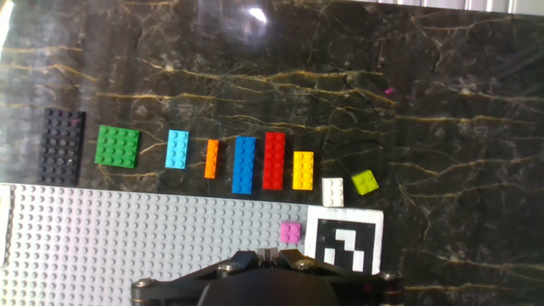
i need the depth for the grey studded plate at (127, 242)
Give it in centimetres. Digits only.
32.7
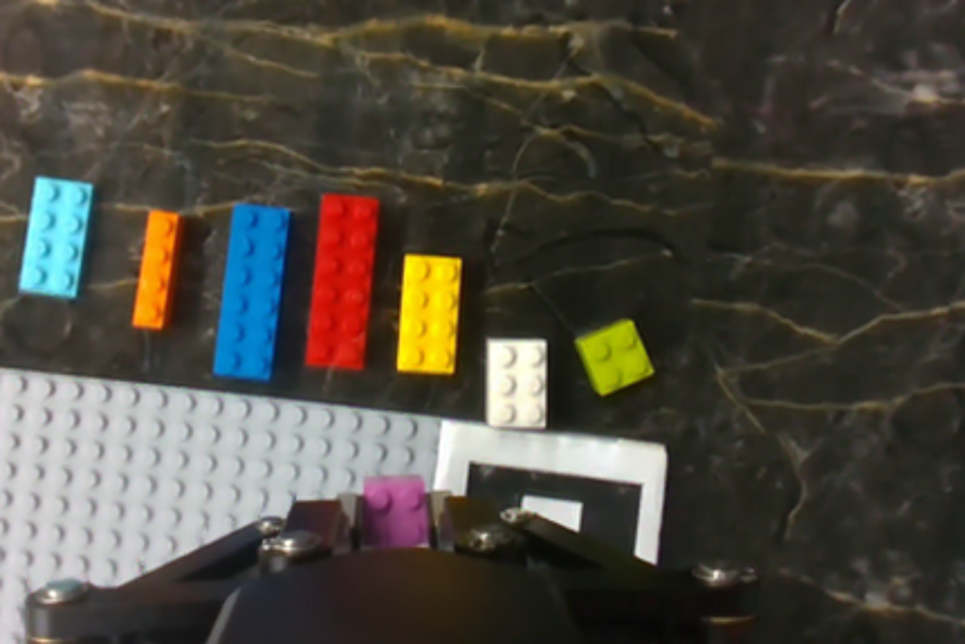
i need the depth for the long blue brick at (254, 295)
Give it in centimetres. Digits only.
28.5
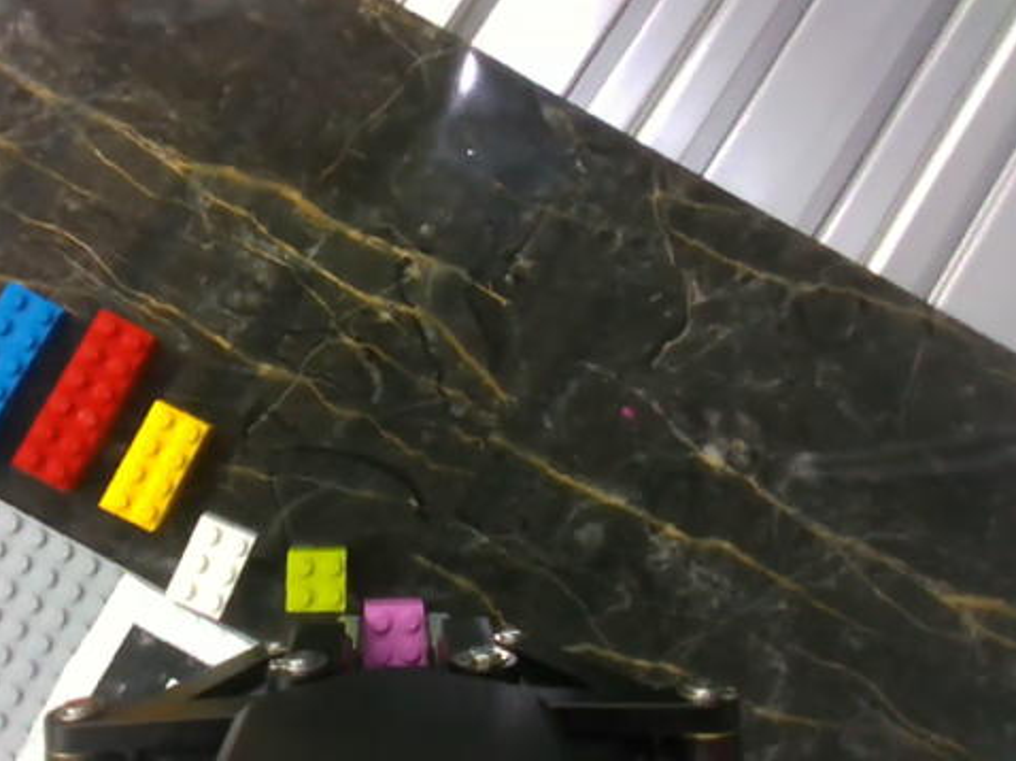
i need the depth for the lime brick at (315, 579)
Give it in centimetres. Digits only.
26.3
